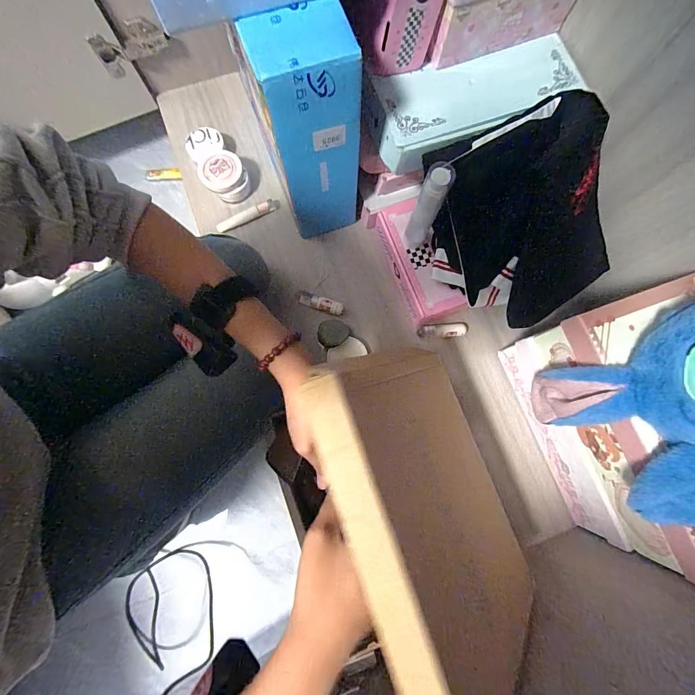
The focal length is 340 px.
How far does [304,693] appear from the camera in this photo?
0.213m

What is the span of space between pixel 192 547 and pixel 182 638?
0.138 meters

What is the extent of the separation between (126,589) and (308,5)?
2.791 feet

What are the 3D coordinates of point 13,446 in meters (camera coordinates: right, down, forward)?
(-0.311, 0.092, 0.323)

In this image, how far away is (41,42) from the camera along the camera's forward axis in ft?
1.697

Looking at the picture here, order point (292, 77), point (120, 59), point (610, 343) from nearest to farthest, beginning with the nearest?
1. point (292, 77)
2. point (610, 343)
3. point (120, 59)

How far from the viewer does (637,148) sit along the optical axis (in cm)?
43.4

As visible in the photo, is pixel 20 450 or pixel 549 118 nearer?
pixel 20 450

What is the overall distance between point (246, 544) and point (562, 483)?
1.738 feet

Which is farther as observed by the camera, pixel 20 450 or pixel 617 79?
pixel 617 79

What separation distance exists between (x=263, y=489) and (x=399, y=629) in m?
0.428

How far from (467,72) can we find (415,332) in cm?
35.4

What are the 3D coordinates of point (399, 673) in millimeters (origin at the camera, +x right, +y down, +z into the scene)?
(35, 219, 230)

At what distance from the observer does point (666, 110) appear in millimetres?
393

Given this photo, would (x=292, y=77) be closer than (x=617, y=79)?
Yes

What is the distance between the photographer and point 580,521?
487 millimetres

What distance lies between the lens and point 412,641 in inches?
9.14

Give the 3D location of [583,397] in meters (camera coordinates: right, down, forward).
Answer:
(0.251, 0.053, 0.363)

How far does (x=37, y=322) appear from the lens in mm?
382

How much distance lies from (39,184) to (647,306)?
53.9 centimetres

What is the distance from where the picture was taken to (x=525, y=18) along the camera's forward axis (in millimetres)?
418

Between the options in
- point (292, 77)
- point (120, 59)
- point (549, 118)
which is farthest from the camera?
point (120, 59)

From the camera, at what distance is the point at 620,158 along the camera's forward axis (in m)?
0.455
